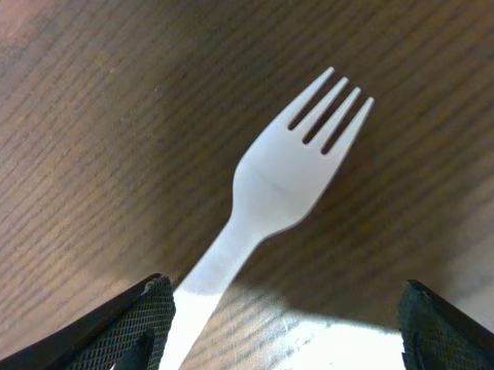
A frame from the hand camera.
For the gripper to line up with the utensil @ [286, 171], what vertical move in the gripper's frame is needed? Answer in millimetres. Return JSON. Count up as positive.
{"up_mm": 30}

